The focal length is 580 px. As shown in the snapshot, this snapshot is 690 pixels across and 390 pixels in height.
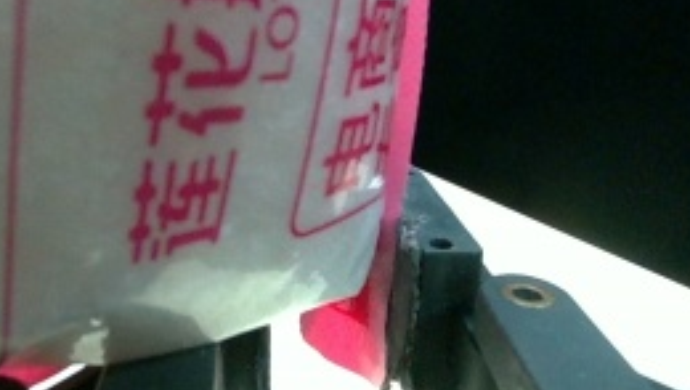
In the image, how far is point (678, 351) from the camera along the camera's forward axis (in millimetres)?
260

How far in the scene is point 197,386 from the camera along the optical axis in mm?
60

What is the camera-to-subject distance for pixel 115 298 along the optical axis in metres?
0.057

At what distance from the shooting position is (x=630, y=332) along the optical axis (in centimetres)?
26.5

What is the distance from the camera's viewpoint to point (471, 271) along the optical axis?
3.15 inches

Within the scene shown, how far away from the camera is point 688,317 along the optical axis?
285 mm

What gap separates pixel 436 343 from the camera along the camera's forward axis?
0.082 m

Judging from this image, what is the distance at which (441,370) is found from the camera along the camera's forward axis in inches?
3.32
